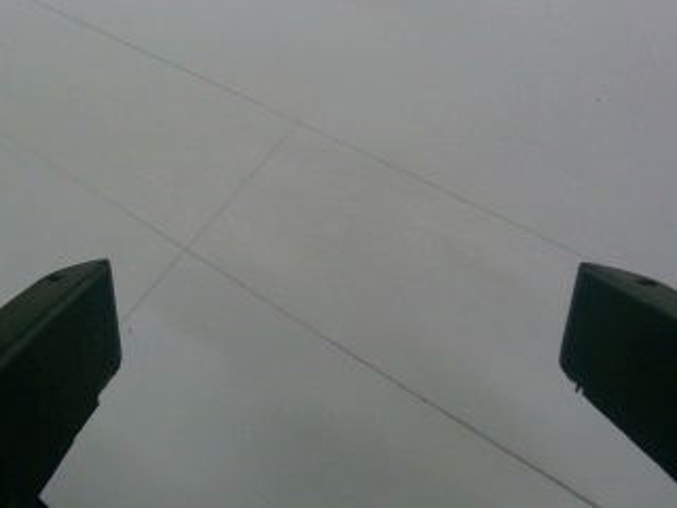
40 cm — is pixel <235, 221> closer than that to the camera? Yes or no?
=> yes
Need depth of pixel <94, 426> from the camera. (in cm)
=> 17.1 cm
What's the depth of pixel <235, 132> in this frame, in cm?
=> 24.4 cm
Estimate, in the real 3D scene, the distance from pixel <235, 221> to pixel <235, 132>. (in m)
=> 0.057 m
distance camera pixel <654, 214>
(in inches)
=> 8.8 in
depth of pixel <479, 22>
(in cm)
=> 28.8 cm
